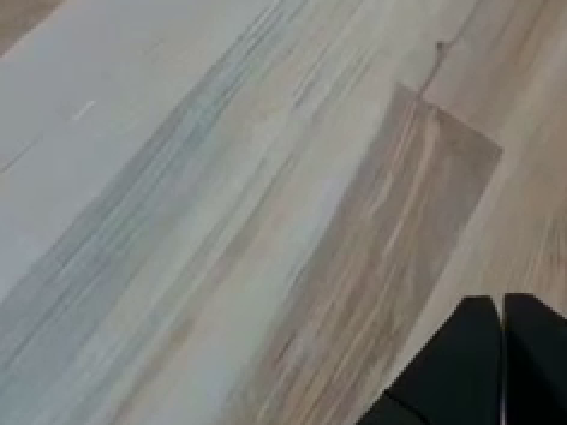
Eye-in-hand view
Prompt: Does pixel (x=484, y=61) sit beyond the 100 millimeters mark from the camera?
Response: Yes

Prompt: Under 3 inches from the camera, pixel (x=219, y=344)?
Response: No

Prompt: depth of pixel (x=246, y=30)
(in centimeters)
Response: 24.3 centimeters

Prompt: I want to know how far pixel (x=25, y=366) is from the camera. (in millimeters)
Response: 190 millimeters

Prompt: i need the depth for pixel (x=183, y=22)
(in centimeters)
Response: 23.9 centimeters

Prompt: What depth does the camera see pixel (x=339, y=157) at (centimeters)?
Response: 23.0 centimeters

